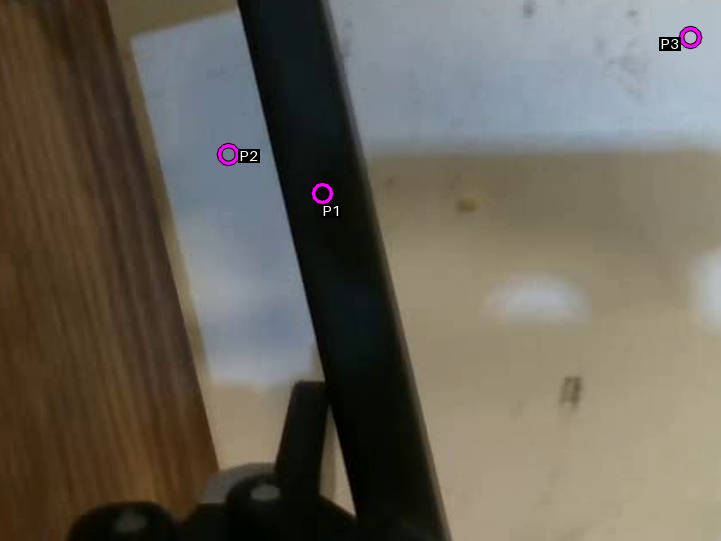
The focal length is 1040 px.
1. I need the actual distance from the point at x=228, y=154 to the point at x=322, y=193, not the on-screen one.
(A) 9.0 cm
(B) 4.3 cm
A
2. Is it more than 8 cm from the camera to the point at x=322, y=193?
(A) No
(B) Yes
B
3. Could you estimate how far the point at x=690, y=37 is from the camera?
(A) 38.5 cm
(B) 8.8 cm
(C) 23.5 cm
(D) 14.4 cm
C
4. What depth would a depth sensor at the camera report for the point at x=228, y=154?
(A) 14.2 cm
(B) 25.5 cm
B
